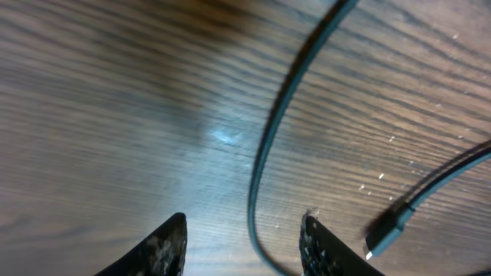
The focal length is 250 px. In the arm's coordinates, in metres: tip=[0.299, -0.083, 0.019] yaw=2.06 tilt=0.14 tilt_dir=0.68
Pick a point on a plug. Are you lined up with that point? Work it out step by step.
Plug: pixel (386, 232)
Going straight down, the gripper lands at: (242, 175)
Error right in the picture ≈ 0.081 m
Error up in the picture ≈ -0.041 m
Picture right, in the arm's axes = (cos(yaw), sin(yaw)) = (cos(2.06), sin(2.06)) = (-0.470, 0.883)
Picture up, in the arm's axes = (-sin(yaw), cos(yaw)) = (-0.883, -0.470)
Move = error right · picture right + error up · picture up = 0.081 · (-0.470, 0.883) + (-0.041) · (-0.883, -0.470) = (-0.002, 0.091) m
Goal = tip + move = (0.299, -0.083) + (-0.002, 0.091) = (0.297, 0.008) m
Length of the move = √((-0.002)² + 0.091²) = 0.091 m
Lined up (within 0.02 m)? 0.091 ≥ 0.02, so no
